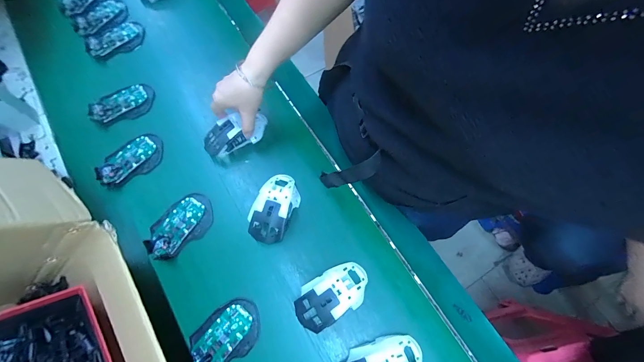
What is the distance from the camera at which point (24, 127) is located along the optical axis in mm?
547

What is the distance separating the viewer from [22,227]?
1.053ft

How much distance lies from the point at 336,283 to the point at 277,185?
180 mm

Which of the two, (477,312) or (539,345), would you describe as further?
(539,345)

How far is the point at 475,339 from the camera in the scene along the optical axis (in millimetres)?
441

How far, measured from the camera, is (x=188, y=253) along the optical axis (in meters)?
0.481

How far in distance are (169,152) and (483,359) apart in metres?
0.603

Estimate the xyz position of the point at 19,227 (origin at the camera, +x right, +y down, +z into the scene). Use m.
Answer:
(-0.318, 0.050, 0.319)

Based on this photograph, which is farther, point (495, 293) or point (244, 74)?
point (495, 293)

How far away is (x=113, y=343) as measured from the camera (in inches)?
14.62

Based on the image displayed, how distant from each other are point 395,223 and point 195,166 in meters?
0.366

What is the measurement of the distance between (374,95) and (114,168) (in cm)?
46.6

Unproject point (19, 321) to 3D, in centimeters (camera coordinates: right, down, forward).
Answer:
(-34.1, 15.8, 34.0)

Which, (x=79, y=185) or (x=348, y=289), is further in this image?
(x=79, y=185)

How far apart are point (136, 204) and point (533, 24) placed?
556mm

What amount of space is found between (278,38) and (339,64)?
0.314ft

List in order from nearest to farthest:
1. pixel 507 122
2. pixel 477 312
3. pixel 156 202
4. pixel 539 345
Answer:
pixel 507 122 < pixel 477 312 < pixel 156 202 < pixel 539 345

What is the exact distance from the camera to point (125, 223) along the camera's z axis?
1.601ft

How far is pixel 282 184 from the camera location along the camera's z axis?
51.1cm

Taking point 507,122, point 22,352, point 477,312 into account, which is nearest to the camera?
point 507,122

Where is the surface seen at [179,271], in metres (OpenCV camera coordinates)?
(-0.222, 0.141, 0.471)

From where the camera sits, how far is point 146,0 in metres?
0.671

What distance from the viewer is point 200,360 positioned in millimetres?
409
